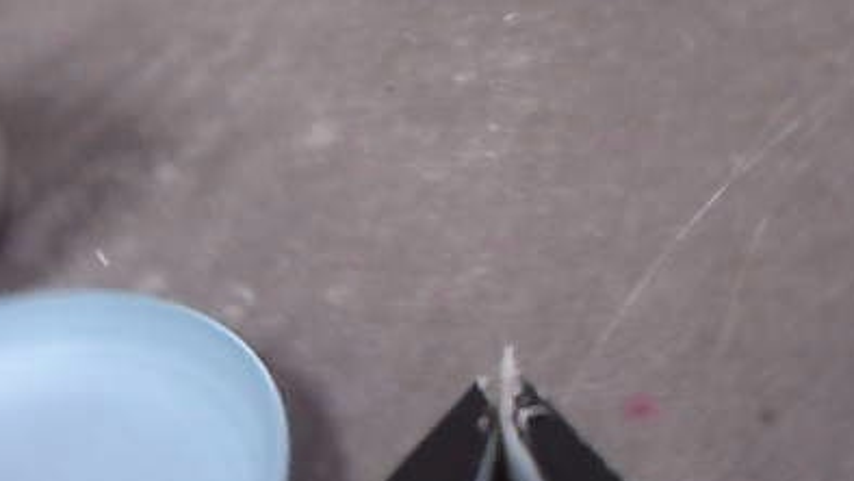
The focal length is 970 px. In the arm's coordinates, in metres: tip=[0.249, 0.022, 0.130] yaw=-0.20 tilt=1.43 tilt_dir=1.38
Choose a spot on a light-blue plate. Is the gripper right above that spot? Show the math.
Light-blue plate: at (1, 447)
Spot straight below the gripper: below the picture
Offset right in the picture ~ -0.169 m
Offset up in the picture ~ 0.129 m
Picture right, in the arm's axes = (cos(yaw), sin(yaw)) = (cos(-0.20), sin(-0.20)) = (0.980, -0.199)
Picture up, in the arm's axes = (-sin(yaw), cos(yaw)) = (0.199, 0.980)
Move = offset right * picture right + offset up * picture up = -0.169 * (0.980, -0.199) + 0.129 * (0.199, 0.980) = (-0.140, 0.160) m
Goal = tip + move = (0.249, 0.022) + (-0.140, 0.160) = (0.109, 0.182) m
Length of the move = sqrt((-0.140)**2 + 0.160**2) = 0.213 m
Lined up (within 0.02 m)? 0.213 >= 0.02, so no
